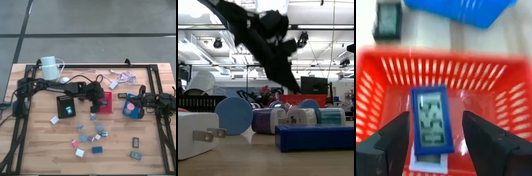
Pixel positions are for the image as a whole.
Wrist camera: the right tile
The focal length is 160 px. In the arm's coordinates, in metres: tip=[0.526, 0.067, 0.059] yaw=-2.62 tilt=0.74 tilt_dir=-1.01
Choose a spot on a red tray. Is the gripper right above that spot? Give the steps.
Red tray: at (370, 97)
Spot straight below the gripper: (435, 125)
Gap right in the picture ≈ -0.062 m
Gap up in the picture ≈ 0.026 m
Picture right, in the arm's axes = (cos(yaw), sin(yaw)) = (cos(-2.62), sin(-2.62)) = (-0.867, -0.498)
Picture up, in the arm's axes = (-sin(yaw), cos(yaw)) = (0.498, -0.867)
Move = gap right · picture right + gap up · picture up = -0.062 · (-0.867, -0.498) + 0.026 · (0.498, -0.867) = (0.067, 0.008) m
New position = tip + move = (0.526, 0.067) + (0.067, 0.008) = (0.593, 0.075) m
Distance to move = √(0.067² + 0.008²) = 0.067 m
Lined up (within 0.02 m)? 0.067 ≥ 0.02, so no
